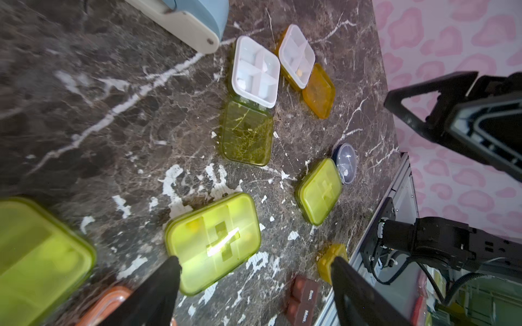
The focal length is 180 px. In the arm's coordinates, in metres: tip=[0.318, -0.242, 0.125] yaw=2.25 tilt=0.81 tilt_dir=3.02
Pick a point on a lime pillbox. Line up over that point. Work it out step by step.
Lime pillbox: at (215, 239)
Spot straight below the gripper: (193, 225)
Offset right in the picture ~ 0.021 m
Offset up in the picture ~ -0.016 m
Picture right, in the arm's axes = (cos(yaw), sin(yaw)) = (cos(2.25), sin(2.25)) = (-0.628, 0.778)
Picture up, in the arm's axes = (-sin(yaw), cos(yaw)) = (-0.778, -0.628)
Move = offset right * picture right + offset up * picture up = 0.021 * (-0.628, 0.778) + (-0.016) * (-0.778, -0.628) = (-0.001, 0.026) m
New position = tip + move = (0.318, -0.242) + (-0.001, 0.026) = (0.317, -0.216) m
Distance to move = sqrt((-0.001)**2 + 0.026**2) = 0.026 m
Lined up to begin with (within 0.02 m)? 0.026 >= 0.02, so no
